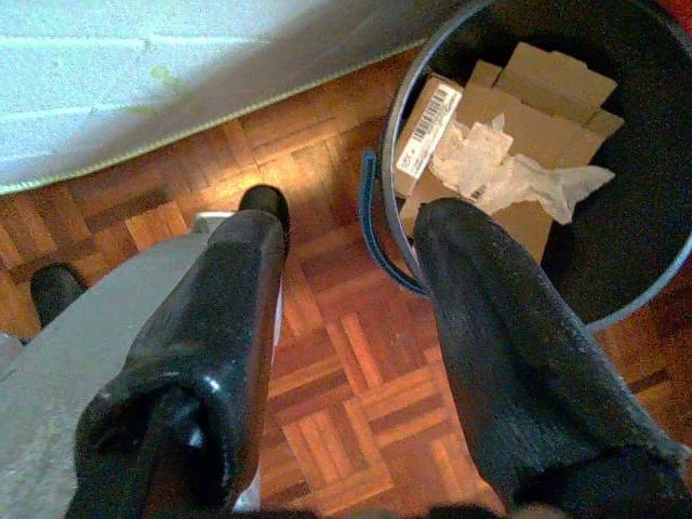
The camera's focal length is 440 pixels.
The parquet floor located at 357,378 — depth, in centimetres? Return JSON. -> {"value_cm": 70.9}
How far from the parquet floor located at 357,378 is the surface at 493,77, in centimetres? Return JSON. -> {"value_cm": 48.2}
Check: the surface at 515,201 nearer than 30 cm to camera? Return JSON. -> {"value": false}
